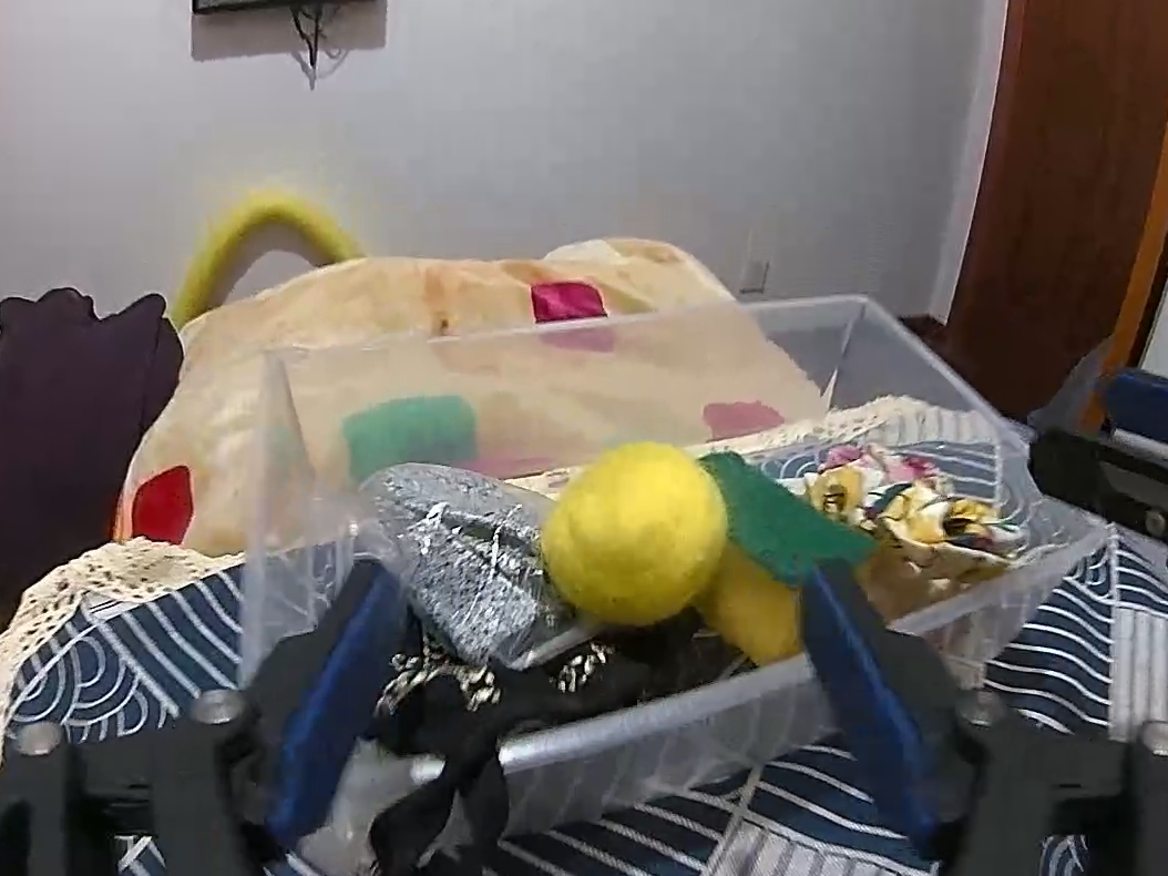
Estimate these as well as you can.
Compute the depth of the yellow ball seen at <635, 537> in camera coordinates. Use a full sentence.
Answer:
The z-distance from the camera to the yellow ball seen at <635, 537> is 156 mm.
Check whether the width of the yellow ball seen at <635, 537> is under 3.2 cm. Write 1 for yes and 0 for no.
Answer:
0
